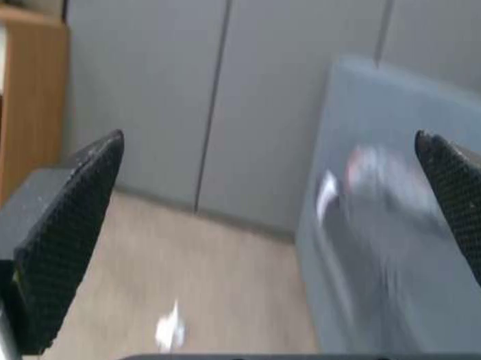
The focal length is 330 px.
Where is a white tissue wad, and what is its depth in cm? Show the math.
Position in the image: (169, 329)
Edge pixels: (156, 326), (185, 326)
Span in the image = 185 - 156 = 29 px
Real span ≈ 7.1 cm
Depth = focal length * real span / span in the image = 330 * 7.1 / 29 = 80.8 cm
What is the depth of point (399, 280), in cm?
57.0
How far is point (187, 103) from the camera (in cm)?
131.1
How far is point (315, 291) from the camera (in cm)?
92.9
